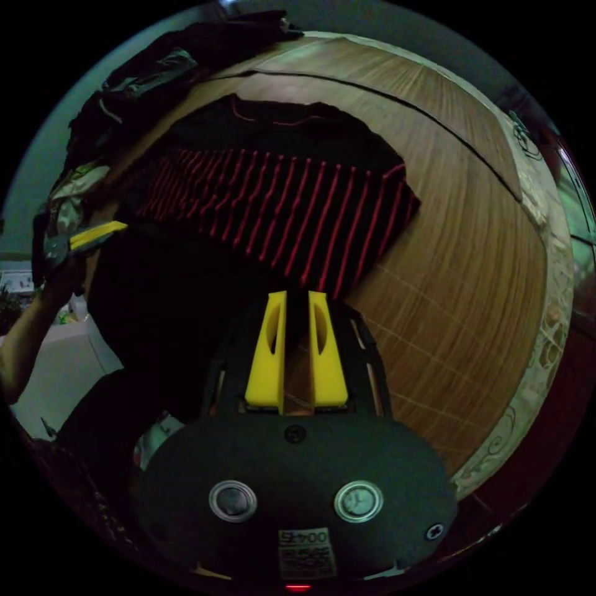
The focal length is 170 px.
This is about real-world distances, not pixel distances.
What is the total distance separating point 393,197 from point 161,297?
422 mm

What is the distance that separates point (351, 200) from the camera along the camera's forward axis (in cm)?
21.3

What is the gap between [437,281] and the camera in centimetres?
22.0

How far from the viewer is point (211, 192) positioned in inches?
9.22

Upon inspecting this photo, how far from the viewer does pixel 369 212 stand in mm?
211

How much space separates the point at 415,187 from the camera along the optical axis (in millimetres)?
213

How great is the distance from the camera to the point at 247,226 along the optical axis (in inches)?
9.23

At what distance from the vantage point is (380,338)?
229 mm

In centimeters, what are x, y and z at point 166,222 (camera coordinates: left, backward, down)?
(24.9, -24.5, -14.8)

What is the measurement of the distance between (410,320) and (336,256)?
14.5 cm

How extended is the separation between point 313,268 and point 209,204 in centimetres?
20.3

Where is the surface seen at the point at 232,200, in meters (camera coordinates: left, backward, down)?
(0.106, -0.233, -0.159)

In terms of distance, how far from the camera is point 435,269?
0.22m

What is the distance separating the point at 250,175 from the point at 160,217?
0.20m

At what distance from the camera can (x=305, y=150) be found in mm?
219

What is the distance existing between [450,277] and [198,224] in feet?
1.38

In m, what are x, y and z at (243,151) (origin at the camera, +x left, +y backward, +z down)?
(0.100, -0.225, -0.264)

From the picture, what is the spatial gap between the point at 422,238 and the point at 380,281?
104 millimetres
